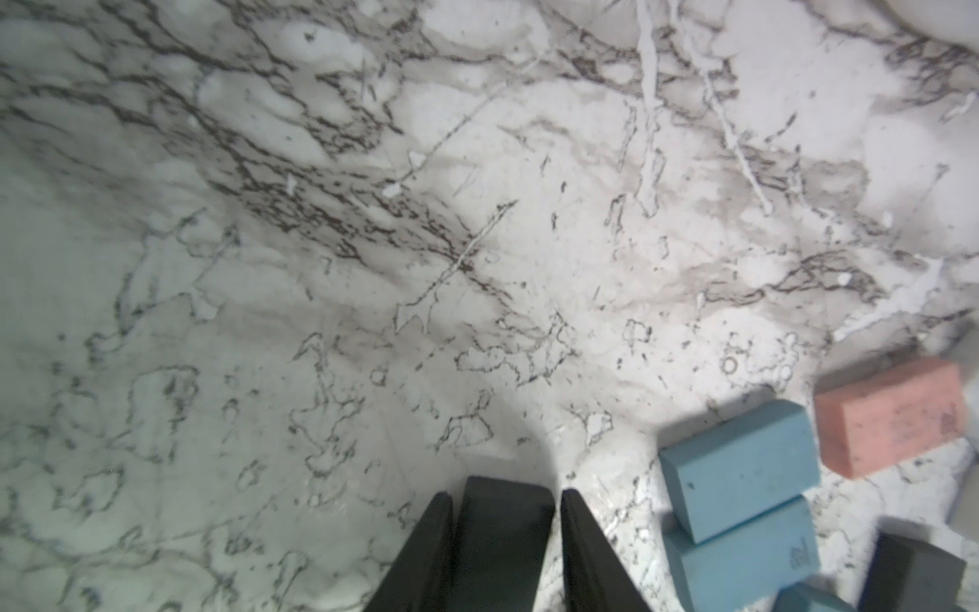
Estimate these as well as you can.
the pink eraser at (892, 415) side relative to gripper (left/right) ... right
